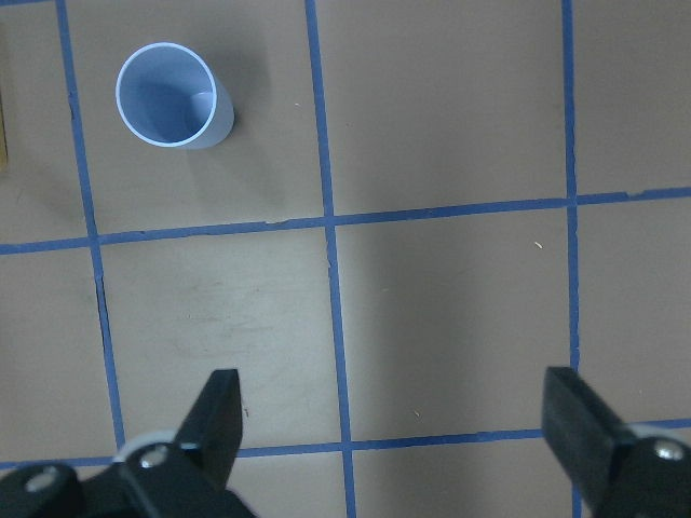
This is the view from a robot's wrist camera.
Determine whether the cup is within 20 cm of the end-effector fingertips. Answer yes or no.
no
